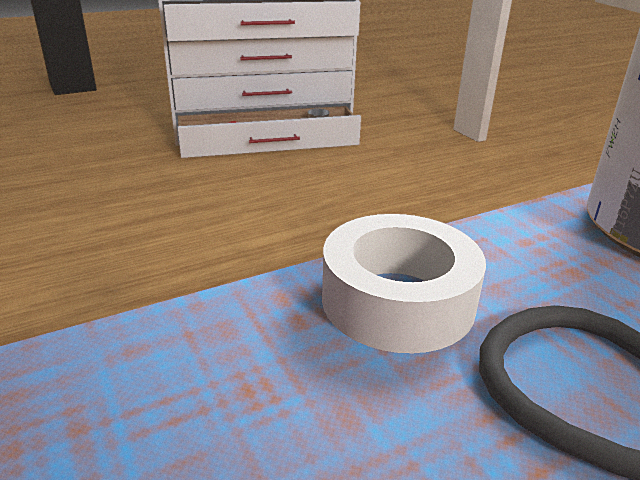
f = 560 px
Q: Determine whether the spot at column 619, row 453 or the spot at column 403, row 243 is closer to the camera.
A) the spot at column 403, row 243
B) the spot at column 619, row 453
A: B) the spot at column 619, row 453
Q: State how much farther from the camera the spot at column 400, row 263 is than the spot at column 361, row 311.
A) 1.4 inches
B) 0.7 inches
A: A) 1.4 inches
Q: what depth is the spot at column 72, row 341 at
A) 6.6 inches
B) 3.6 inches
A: A) 6.6 inches
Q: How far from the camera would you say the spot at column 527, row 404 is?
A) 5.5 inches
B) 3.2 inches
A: A) 5.5 inches
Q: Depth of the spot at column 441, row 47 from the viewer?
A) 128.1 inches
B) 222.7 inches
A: A) 128.1 inches
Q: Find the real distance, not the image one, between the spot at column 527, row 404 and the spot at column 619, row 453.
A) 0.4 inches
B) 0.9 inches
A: B) 0.9 inches
